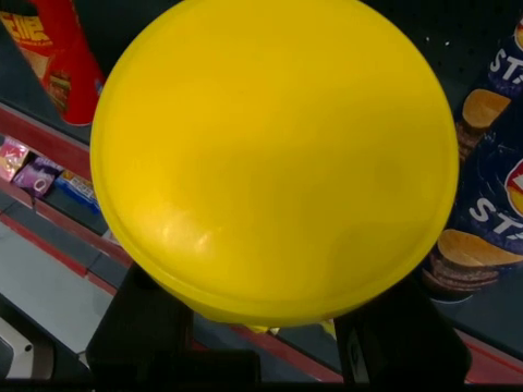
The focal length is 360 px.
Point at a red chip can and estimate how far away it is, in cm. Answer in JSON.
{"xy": [48, 36], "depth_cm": 31.6}
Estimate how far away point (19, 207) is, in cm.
135.4
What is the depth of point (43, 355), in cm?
43.1
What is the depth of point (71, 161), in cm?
42.4
